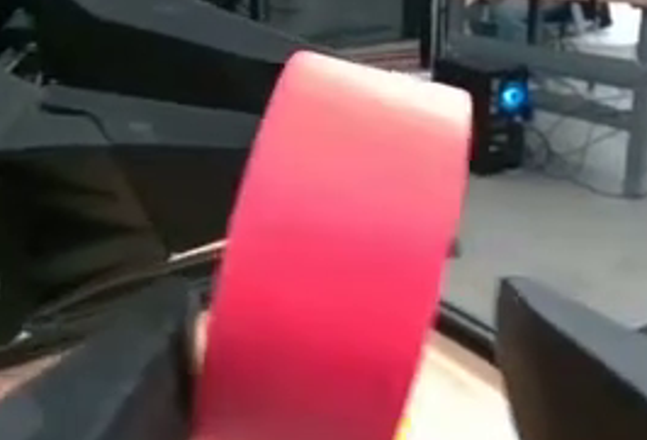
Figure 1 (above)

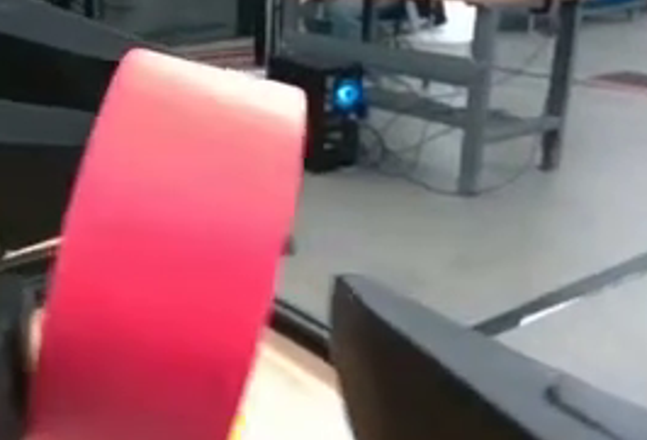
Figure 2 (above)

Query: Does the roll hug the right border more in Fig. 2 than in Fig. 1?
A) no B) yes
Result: A)
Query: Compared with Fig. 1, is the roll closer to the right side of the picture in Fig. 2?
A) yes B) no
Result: B)
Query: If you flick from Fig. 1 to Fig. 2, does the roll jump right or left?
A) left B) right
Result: A)
